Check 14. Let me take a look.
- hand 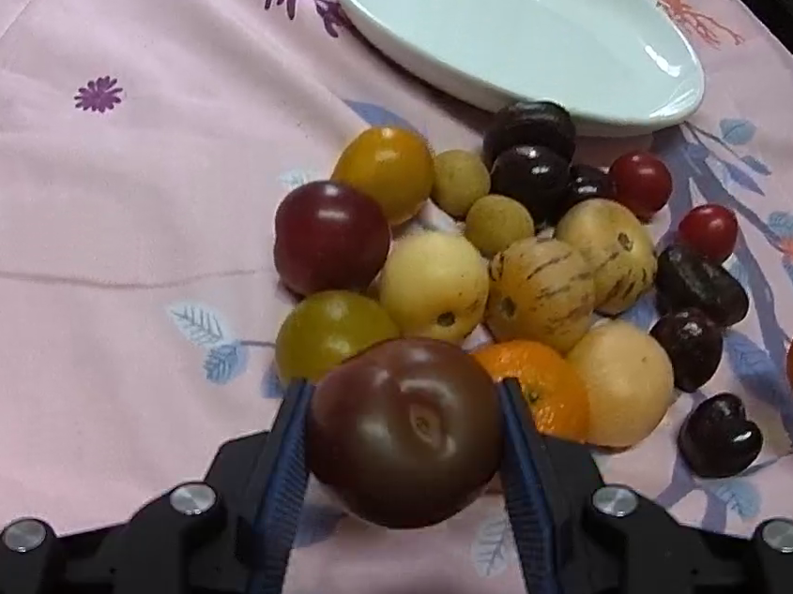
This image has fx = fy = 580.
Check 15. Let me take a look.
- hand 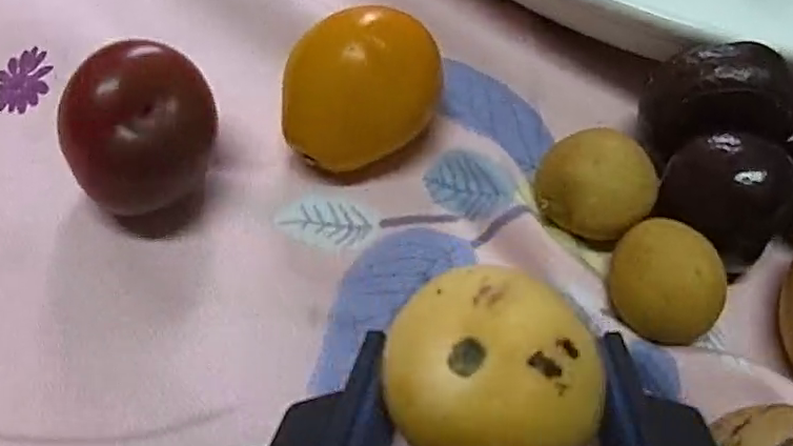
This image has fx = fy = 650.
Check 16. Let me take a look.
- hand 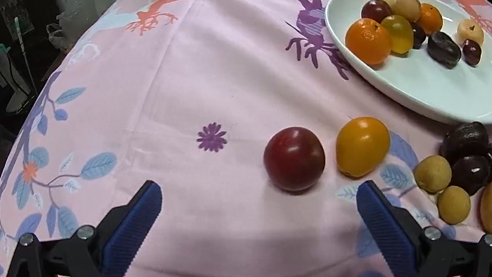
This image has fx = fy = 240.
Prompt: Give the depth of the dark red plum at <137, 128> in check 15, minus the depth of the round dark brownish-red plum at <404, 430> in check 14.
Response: 2.8 centimetres.

